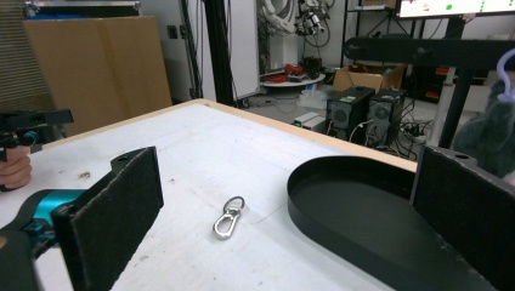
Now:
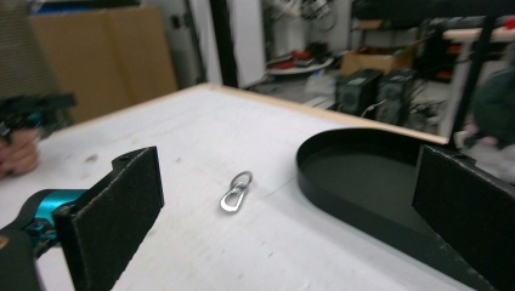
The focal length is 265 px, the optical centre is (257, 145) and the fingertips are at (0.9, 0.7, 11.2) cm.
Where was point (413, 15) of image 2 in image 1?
[400, 58]
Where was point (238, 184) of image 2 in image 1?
[231, 209]
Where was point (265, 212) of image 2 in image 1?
[256, 239]
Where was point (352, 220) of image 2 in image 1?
[339, 250]
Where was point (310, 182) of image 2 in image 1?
[299, 209]
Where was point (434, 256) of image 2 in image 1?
[413, 285]
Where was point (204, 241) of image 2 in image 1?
[197, 267]
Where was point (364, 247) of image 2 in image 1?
[350, 278]
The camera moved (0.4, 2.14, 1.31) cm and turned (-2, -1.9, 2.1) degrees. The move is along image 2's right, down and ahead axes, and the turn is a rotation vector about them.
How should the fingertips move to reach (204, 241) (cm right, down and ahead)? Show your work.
Same point in image 1: (197, 267)
Lens distortion: small
With the camera's turn undone = (197, 267) rotated by (2, 1.9, -2.1) degrees = (211, 257)
Disparity in y = 257 - 241 = 16 px
Pixels from centre = 257 - 145 = 112 px
Depth = (focal length · move down - pixels from centre · move ahead) / disparity = (265 · 2.14 - 112 · 1.31) / 16 = (567.1 - 146.72) / 16 = 420.38 / 16 = 26.3 cm
Right of the camera = (x - centre x) · depth / focal length = (204 - 257) · 26.3 / 265 = -5.3 cm
Down from the camera = (y - centre y) · depth / focal length = (241 - 145) · 26.3 / 265 = 9.5 cm
Offset = (right, down, depth) - fingertips = (-5.3, 9.5, 26.3) - (0.9, 0.7, 11.2) = (-6.2, 8.8, 15.1) cm
Between the fingers? no
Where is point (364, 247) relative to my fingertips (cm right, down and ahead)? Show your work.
Same point in image 1: (350, 278)
Lens distortion: small
With the camera's turn undone = (350, 278) rotated by (2, 1.9, -2.1) degrees = (363, 265)
Disparity in y = 265 - 247 = 18 px
Pixels from centre = 265 - 145 = 120 px
Depth = (focal length · move down - pixels from centre · move ahead) / disparity = (265 · 2.14 - 120 · 1.31) / 18 = (567.1 - 157.2) / 18 = 409.9 / 18 = 22.8 cm
Right of the camera ≈ 9.3 cm
Down from the camera ≈ 8.9 cm
Offset = (right, down, depth) - fingertips = (9.3, 8.9, 22.8) - (0.9, 0.7, 11.2) = (8.4, 8.2, 11.6) cm
Between the fingers? no
